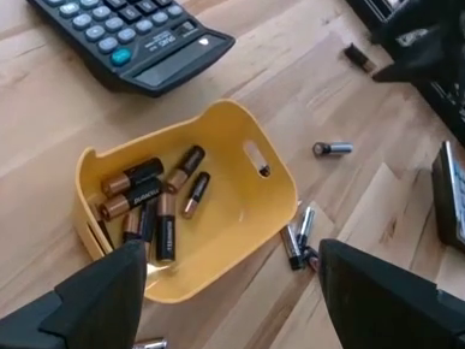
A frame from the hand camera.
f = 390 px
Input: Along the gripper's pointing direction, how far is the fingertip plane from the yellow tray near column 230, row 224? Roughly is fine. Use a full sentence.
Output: Projected onto the approach axis, the distance from the fingertips to the yellow tray near column 230, row 224 comes to 20 centimeters.
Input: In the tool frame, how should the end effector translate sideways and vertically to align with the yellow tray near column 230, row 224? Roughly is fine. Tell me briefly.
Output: Shift 1 centimeter to the right and 8 centimeters down.
